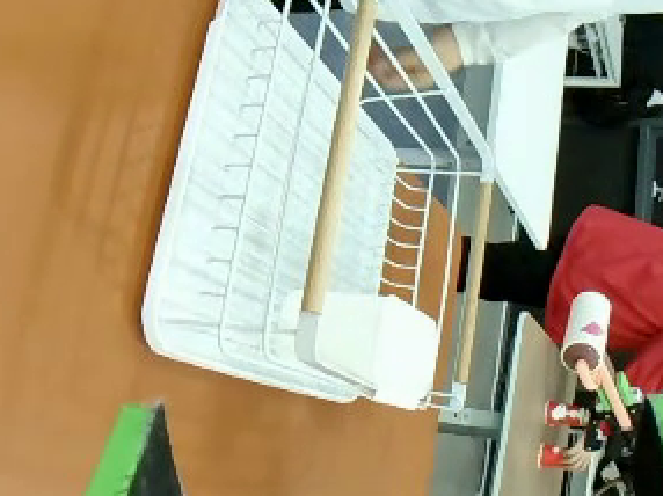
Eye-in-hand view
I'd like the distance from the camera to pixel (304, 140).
81.6 centimetres

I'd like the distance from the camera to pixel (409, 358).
68.3 centimetres

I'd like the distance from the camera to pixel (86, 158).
53.6 centimetres

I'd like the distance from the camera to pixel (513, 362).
182.1 centimetres

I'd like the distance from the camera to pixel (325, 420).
89.5 centimetres

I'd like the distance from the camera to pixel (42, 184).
50.1 centimetres

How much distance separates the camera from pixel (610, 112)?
332.0 centimetres

